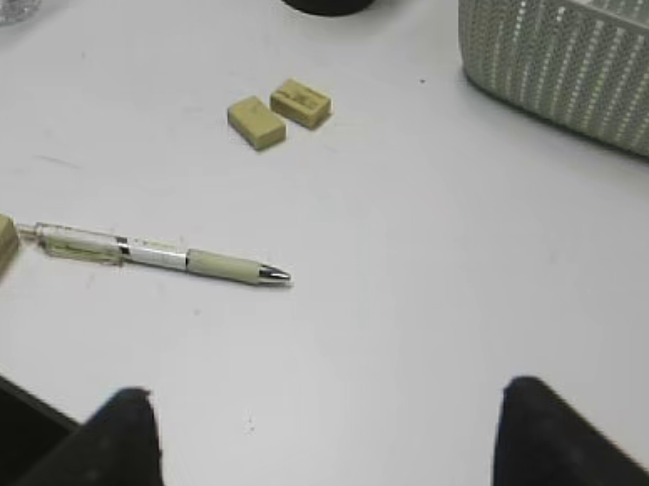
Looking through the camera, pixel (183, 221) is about 45.0 cm away.
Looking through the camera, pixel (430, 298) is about 42.1 cm away.
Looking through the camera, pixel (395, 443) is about 36.7 cm away.
